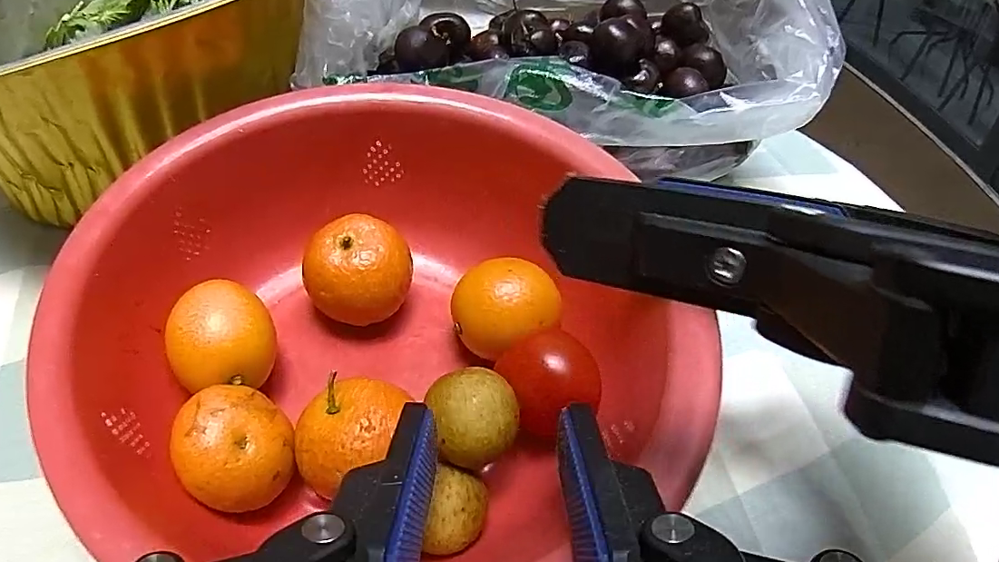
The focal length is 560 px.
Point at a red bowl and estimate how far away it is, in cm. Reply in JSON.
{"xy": [459, 171], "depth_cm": 21.4}
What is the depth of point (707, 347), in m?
0.141
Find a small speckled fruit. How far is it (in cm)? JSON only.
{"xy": [475, 404], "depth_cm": 14.5}
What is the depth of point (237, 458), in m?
0.133
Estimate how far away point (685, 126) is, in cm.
21.3
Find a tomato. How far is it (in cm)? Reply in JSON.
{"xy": [550, 368], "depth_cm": 15.7}
